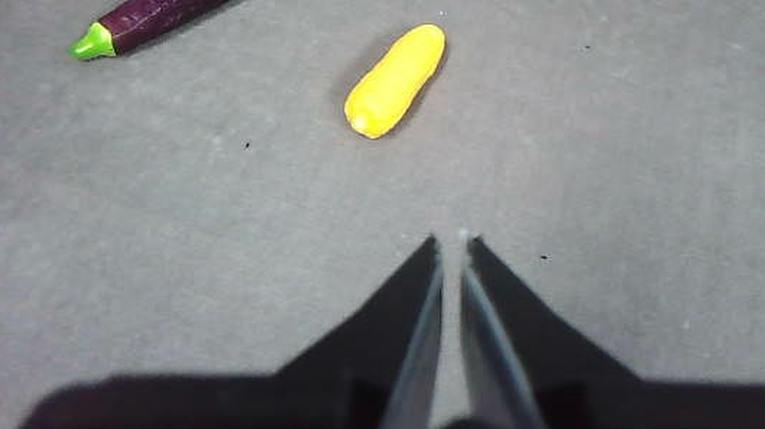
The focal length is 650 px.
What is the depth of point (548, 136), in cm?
57.9
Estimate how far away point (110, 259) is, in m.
0.43
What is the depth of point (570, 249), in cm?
52.1
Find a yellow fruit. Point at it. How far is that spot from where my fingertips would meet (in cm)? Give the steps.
Where the fingertips would meet: pixel (459, 250), depth ≈ 13.4 cm
Yellow fruit: pixel (385, 91), depth ≈ 51.3 cm
Forward = object depth - fingertip depth = 51.3 - 13.4 = 37.9 cm
Right of the fingertips ≈ -5.9 cm
Down from the fingertips ≈ -5.2 cm
Straight-line distance = sqrt(forward^2 + right^2 + down^2) = sqrt(37.9^2 + (-5.9)^2 + (-5.2)^2) = 38.7 cm
